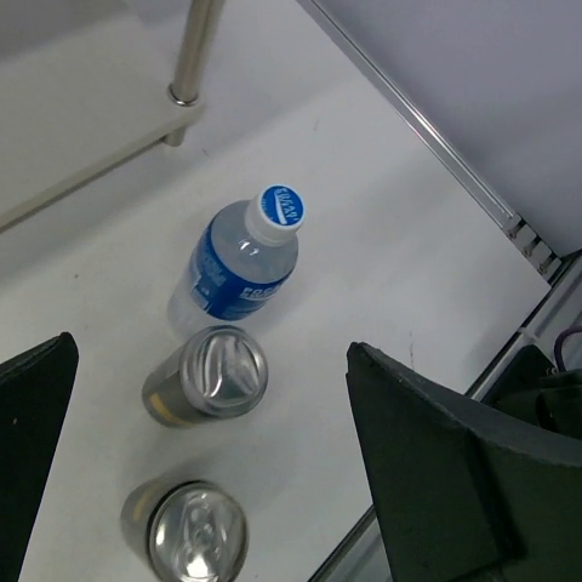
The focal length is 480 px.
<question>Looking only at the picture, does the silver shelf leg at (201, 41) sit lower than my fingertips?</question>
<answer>No.</answer>
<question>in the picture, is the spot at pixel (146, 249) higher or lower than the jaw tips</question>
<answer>Higher.</answer>
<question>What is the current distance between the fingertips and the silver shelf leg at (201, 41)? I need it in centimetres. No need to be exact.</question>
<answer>32 centimeters.</answer>
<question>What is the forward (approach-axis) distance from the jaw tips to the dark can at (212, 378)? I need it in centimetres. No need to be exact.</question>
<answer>6 centimeters.</answer>
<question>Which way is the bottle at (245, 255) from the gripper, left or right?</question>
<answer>Right.</answer>
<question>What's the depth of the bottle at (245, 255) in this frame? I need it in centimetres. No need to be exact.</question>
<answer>28 centimeters.</answer>
